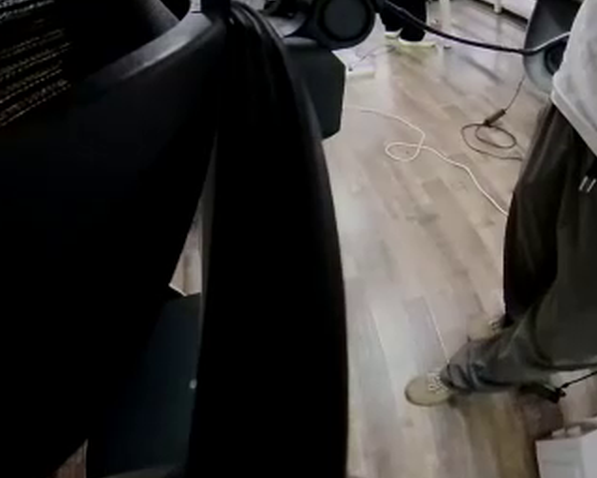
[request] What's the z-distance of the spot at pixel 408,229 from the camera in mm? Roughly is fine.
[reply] I'd estimate 1296 millimeters.
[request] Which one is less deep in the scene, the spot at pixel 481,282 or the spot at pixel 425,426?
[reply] the spot at pixel 425,426
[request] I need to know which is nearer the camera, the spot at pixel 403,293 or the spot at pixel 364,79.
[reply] The spot at pixel 403,293 is closest.
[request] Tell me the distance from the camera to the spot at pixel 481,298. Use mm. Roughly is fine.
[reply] The spot at pixel 481,298 sits about 1037 millimeters away.
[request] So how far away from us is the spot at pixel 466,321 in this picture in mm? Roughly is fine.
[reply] The camera is 997 millimeters from the spot at pixel 466,321.
